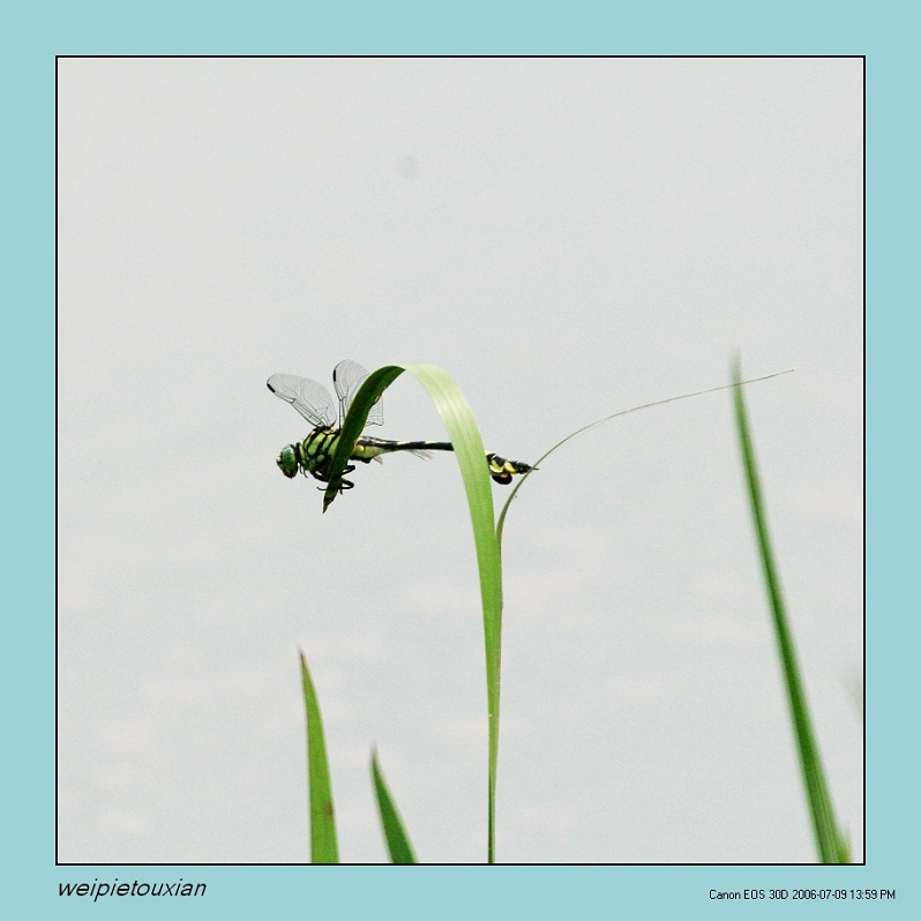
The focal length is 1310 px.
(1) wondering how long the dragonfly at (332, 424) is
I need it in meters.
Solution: Somewhere around 0.081 m.
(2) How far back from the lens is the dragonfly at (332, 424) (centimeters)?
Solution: Maybe 39.3 cm.
